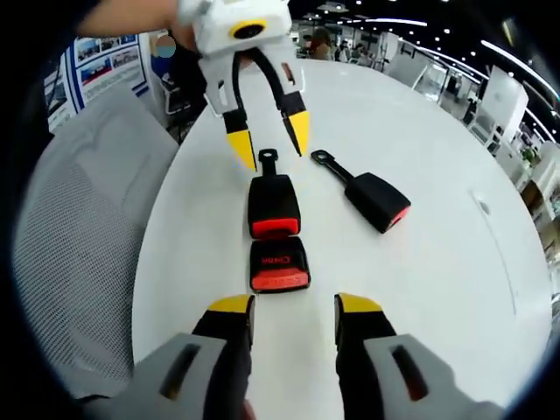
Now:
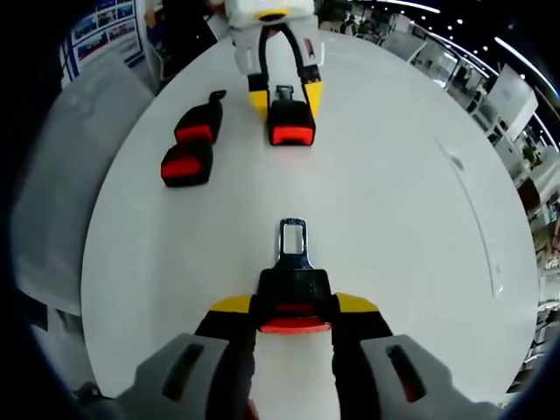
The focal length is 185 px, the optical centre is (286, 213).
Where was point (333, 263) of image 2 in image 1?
[421, 336]
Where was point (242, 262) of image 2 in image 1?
hidden
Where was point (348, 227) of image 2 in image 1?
[428, 305]
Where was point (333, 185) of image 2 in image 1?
[415, 269]
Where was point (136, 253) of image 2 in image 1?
hidden
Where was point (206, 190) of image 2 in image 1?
[306, 294]
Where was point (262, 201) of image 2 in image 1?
hidden
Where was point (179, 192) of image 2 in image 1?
[272, 298]
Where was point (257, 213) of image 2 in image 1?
hidden
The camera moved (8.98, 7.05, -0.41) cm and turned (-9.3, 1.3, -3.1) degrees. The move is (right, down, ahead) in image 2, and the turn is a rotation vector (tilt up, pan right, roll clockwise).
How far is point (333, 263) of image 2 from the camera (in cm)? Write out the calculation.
Match in image 1: (421, 336)
Lens distortion: too large to triangulate
Depth ≈ 14.5 cm
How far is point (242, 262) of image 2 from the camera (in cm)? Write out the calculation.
Match in image 1: hidden, so can't triangulate
Depth ≈ 14.1 cm
